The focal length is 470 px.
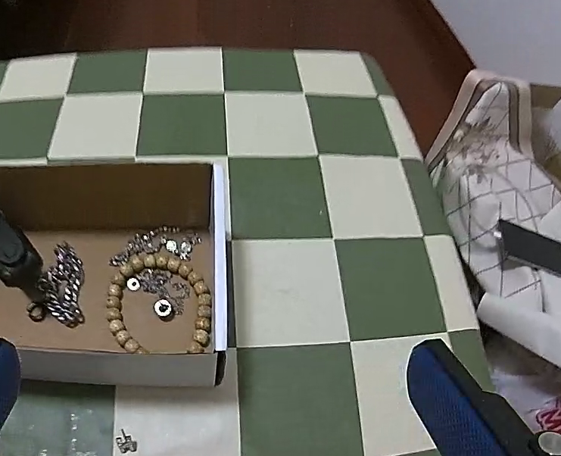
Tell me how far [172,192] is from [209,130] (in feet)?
0.370

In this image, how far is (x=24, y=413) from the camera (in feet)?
0.806

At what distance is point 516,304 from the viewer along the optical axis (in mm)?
617

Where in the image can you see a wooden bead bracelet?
[157, 331]

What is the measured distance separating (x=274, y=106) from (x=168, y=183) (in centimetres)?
16.7

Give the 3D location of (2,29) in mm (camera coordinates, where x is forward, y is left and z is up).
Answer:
(1143, 829, 608)

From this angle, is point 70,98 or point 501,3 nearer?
point 70,98

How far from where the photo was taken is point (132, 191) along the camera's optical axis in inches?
11.62

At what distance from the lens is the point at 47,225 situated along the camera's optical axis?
1.022 feet

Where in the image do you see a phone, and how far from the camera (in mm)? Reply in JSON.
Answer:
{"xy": [533, 248], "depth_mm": 680}

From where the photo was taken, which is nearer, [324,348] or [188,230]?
[324,348]

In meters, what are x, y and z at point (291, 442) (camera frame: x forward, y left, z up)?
(0.266, -0.010, -0.131)

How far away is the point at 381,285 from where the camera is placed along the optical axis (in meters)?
0.335

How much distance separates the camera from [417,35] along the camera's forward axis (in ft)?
4.472

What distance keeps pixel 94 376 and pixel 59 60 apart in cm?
33.8

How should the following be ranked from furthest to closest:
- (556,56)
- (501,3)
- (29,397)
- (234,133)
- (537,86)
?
(501,3)
(556,56)
(537,86)
(234,133)
(29,397)

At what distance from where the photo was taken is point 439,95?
1.205 meters

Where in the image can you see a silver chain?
(63, 285)

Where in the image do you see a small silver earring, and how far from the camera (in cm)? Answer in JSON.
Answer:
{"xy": [128, 442], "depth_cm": 24.9}

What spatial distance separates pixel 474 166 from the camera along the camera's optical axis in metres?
0.751

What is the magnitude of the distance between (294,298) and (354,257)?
0.189 ft
